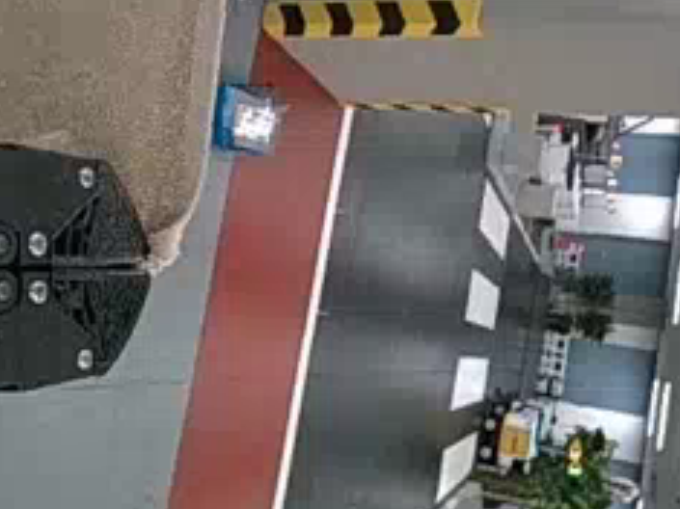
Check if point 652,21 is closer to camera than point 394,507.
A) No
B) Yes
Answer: B) Yes
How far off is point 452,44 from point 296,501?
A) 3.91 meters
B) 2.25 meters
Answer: B) 2.25 meters
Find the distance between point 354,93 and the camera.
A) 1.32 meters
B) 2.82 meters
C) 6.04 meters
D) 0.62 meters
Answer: B) 2.82 meters
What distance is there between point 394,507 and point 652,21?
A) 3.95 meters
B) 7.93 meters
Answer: A) 3.95 meters
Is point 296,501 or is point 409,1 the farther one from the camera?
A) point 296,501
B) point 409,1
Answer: A) point 296,501
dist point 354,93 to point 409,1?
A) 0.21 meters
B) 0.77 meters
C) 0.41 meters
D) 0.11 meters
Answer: B) 0.77 meters
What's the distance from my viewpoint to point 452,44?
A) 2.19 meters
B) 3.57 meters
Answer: A) 2.19 meters
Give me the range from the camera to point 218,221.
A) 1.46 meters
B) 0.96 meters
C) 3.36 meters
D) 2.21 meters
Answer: D) 2.21 meters
